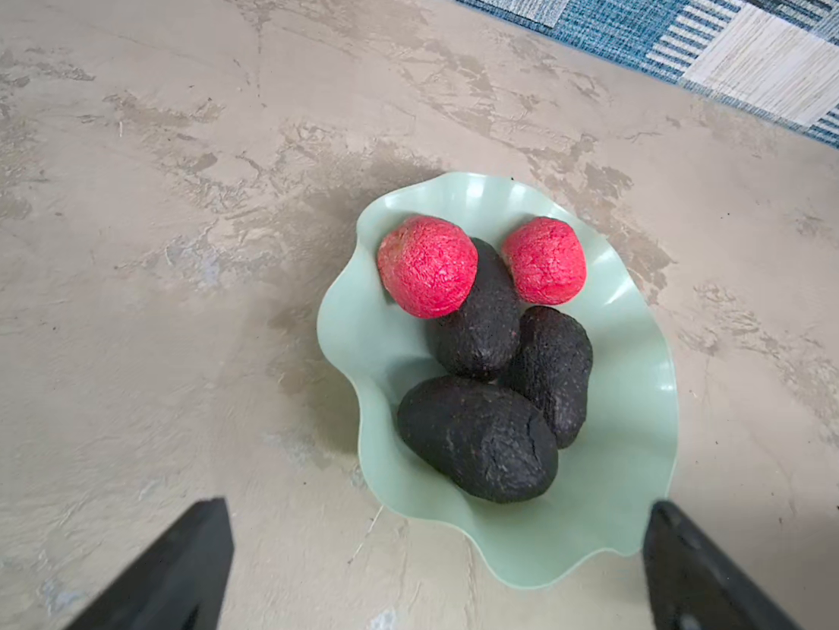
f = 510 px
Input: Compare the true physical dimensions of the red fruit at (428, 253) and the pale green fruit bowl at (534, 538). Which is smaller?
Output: red fruit
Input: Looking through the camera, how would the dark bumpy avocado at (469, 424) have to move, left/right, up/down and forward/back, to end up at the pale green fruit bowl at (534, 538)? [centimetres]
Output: right by 3.3; down by 5.0; back by 1.2
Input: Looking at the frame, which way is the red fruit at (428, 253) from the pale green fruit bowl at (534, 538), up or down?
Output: up
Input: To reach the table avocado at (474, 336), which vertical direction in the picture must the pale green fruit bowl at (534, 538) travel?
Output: up
